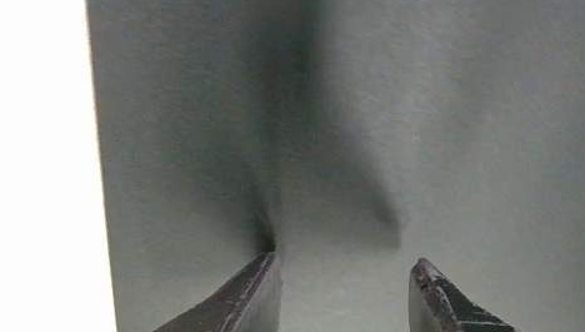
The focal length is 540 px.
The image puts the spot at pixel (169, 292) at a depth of 0.16 metres.
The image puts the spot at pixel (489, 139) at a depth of 0.14 metres.
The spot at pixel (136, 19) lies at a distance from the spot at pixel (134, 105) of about 0.02 metres.
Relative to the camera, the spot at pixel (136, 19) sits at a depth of 0.12 metres.
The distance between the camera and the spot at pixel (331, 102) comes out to 0.13 metres.
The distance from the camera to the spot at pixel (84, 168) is 0.14 metres.
